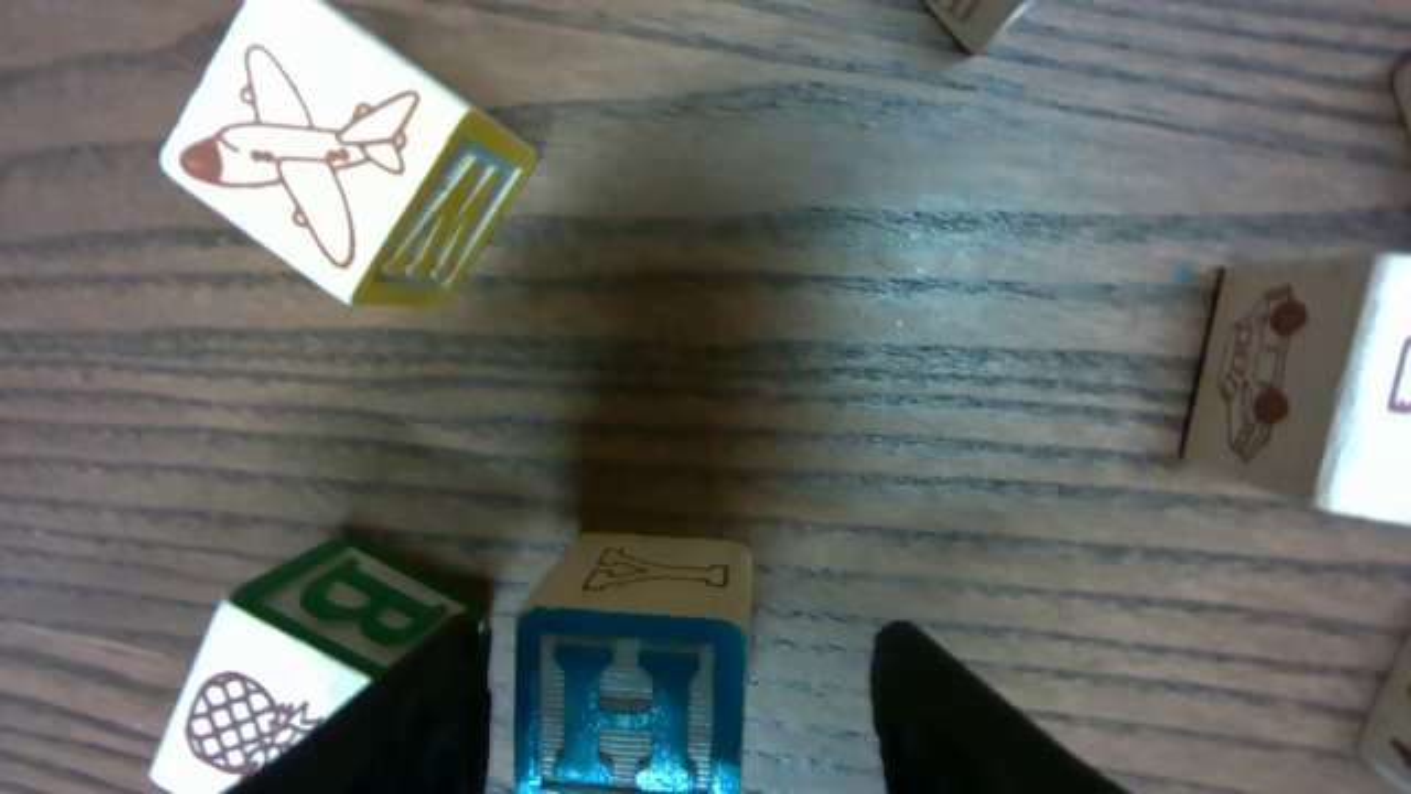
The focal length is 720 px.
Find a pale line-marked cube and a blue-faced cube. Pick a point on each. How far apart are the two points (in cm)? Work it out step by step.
Pale line-marked cube: pixel (364, 173), depth ≈ 8.7 cm
Blue-faced cube: pixel (633, 616), depth ≈ 8.9 cm
Offset in the image plane ≈ 6.4 cm
Depth offset = 8.9 - 8.7 = 0.2 cm
Total distance = √(offset in the image plane² + depth offset²) = √(6.4² + 0.2²) = 6.4 cm
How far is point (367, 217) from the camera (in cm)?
8.7
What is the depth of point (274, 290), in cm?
12.0
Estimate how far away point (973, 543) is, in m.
0.116
